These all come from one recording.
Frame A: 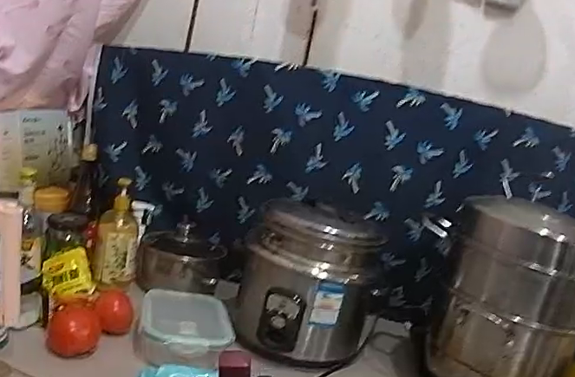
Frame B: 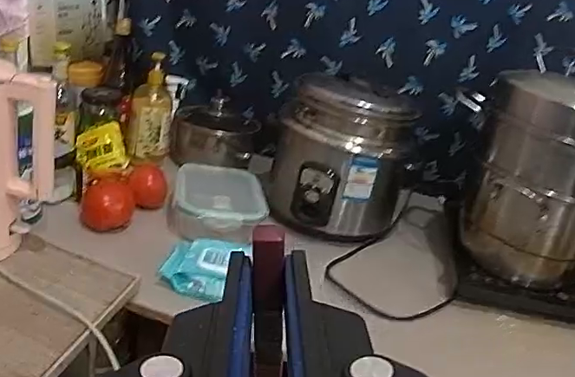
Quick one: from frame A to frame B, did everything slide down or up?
Up.
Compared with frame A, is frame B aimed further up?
No.
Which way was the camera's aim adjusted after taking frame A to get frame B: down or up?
Down.
